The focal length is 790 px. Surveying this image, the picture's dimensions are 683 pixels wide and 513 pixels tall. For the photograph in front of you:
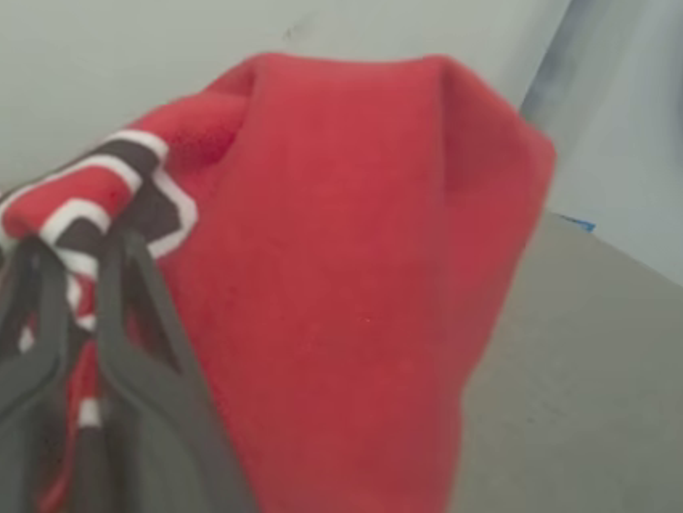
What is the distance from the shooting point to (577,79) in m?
1.18

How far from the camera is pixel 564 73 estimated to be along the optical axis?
119.4cm

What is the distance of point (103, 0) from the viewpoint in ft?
2.02

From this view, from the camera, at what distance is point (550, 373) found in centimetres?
43.0

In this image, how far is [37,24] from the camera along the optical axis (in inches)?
22.91

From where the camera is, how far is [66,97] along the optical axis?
2.092ft

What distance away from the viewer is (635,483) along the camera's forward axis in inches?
15.13

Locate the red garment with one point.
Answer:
(355,285)

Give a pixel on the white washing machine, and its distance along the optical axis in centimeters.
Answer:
(629, 190), 123.3 centimeters

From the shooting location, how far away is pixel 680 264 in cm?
131.1

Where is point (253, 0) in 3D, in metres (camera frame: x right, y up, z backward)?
(-0.081, 0.243, -0.740)
